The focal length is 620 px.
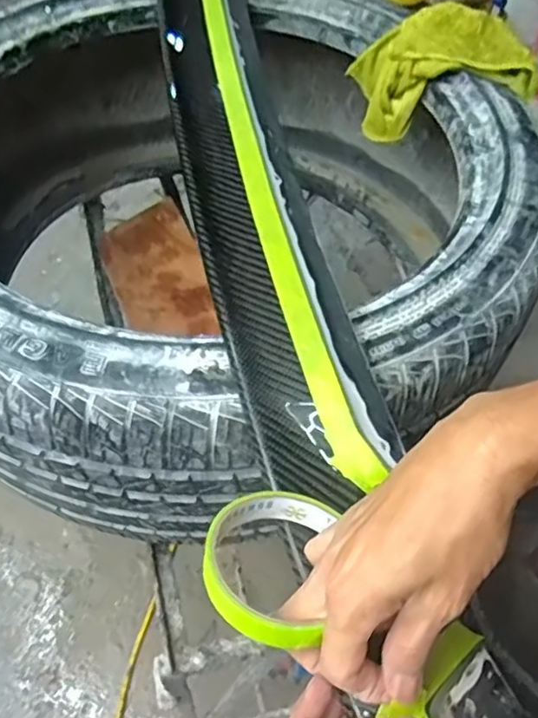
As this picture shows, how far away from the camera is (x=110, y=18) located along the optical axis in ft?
2.616

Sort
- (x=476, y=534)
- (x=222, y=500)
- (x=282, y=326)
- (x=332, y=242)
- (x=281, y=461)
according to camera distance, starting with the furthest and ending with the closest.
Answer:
(x=332, y=242) > (x=222, y=500) > (x=282, y=326) > (x=281, y=461) > (x=476, y=534)

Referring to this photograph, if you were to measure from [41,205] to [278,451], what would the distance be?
665 mm

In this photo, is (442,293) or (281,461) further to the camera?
(442,293)

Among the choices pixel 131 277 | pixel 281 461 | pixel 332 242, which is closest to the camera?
pixel 281 461

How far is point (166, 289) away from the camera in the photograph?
85.8 cm

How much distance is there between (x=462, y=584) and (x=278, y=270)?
265mm

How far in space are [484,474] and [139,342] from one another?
0.280 meters

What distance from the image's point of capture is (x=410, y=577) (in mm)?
242

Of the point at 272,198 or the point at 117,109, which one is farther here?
the point at 117,109

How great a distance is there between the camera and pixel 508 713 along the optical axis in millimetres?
299

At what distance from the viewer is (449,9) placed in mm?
722

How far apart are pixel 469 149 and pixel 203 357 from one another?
1.246 feet

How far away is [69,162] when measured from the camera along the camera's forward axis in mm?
997

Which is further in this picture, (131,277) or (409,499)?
(131,277)

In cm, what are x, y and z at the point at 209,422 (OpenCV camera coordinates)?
(-4.2, 4.6, 42.9)

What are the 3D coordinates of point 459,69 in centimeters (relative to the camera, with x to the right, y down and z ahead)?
(19.6, -29.1, 70.9)

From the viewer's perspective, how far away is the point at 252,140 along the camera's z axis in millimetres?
533

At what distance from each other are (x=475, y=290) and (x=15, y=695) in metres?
1.041

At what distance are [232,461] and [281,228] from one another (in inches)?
6.85

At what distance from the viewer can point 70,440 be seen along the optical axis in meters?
0.445

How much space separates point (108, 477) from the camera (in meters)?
0.472

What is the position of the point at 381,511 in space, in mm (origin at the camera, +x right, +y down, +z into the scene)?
(49, 67, 262)
